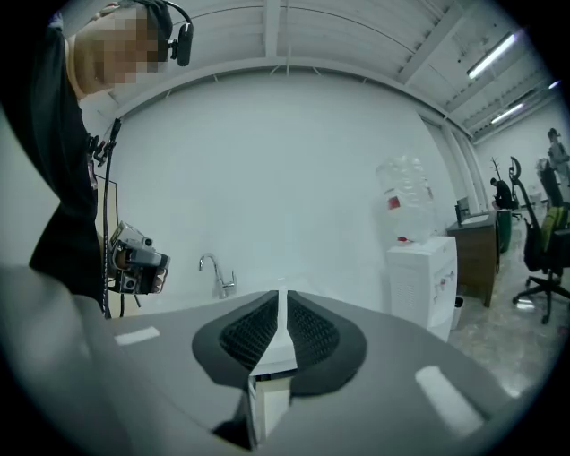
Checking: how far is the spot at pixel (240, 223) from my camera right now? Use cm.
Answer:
78.6 centimetres.
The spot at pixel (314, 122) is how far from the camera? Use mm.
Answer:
920 millimetres.
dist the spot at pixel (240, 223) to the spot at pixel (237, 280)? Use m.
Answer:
0.343 metres.
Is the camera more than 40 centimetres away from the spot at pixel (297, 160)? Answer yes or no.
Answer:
Yes.
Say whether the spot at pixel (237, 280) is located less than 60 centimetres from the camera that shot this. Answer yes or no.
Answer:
No.
